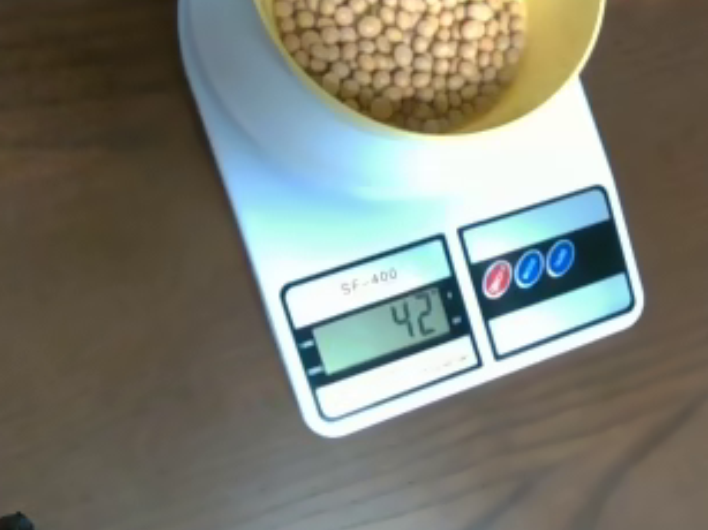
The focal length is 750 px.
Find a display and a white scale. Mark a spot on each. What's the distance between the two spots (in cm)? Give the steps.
Display: pixel (395, 326), depth ≈ 29.1 cm
White scale: pixel (441, 252), depth ≈ 29.4 cm
Gap across the image ≈ 3.4 cm
Depth gap = 29.4 - 29.1 = 0.3 cm
Straight-line distance = √(gap across the image² + depth gap²) = √(3.4² + 0.3²) = 3.4 cm
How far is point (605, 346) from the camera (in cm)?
33.0
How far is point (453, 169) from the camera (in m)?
0.272
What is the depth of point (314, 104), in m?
0.229
